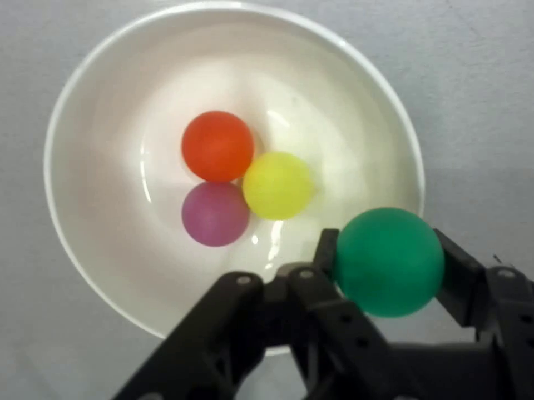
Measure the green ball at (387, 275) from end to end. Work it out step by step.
True size ≈ 4.2 cm
Opposite edges: (382, 316), (396, 208)
Apparent size = √((396 - 382)² + (316 - 208)²) = 109 px
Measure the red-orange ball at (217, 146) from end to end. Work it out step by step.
True size ≈ 3.6 cm
Opposite edges: (181, 146), (253, 146)
Apparent size = 253 - 181 = 72 px
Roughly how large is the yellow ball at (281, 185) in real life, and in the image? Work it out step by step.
True size ≈ 3.8 cm
Opposite edges: (242, 185), (312, 185)
Apparent size = 312 - 242 = 70 px
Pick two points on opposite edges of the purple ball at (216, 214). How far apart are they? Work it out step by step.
True size ≈ 3.8 cm
Opposite edges: (181, 214), (249, 214)
Apparent size = 249 - 181 = 68 px
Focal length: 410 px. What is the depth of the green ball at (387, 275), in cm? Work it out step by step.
Distance = focal length · true size / apparent size = 410 · 4.2 / 109 = 15.8 cm
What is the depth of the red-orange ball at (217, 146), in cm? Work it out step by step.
Distance = focal length · true size / apparent size = 410 · 3.6 / 72 = 20.5 cm
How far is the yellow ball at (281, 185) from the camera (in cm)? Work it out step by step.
Distance = focal length · true size / apparent size = 410 · 3.8 / 70 = 22.3 cm
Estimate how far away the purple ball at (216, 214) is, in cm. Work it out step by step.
Distance = focal length · true size / apparent size = 410 · 3.8 / 68 = 22.9 cm
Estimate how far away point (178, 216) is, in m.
0.253
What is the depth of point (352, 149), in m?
0.234
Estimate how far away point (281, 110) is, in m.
0.232
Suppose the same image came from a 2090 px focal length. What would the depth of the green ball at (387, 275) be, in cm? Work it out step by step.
Distance = focal length · true size / apparent size = 2090 · 4.2 / 109 = 80.5 cm
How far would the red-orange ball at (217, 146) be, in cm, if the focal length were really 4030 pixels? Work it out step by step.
Distance = focal length · true size / apparent size = 4030 · 3.6 / 72 = 201.5 cm
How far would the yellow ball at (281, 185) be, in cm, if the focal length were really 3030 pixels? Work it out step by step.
Distance = focal length · true size / apparent size = 3030 · 3.8 / 70 = 164.5 cm
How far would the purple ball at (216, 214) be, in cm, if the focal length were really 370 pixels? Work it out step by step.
Distance = focal length · true size / apparent size = 370 · 3.8 / 68 = 20.7 cm
